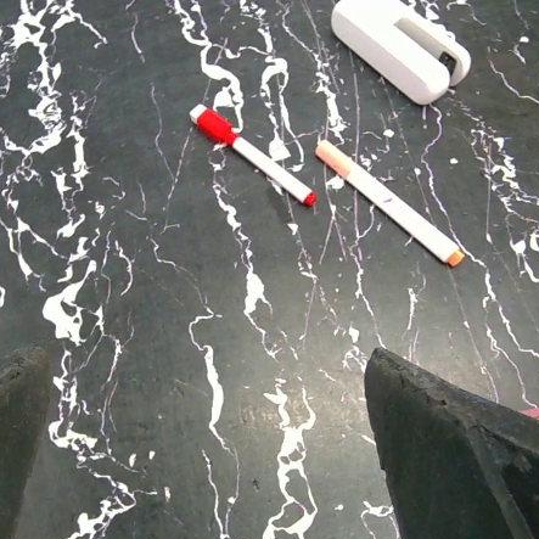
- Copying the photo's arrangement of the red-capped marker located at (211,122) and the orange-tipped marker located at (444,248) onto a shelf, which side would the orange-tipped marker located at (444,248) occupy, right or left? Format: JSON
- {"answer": "right"}
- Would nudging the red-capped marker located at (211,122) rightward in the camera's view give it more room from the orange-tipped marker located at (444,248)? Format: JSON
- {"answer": "no"}
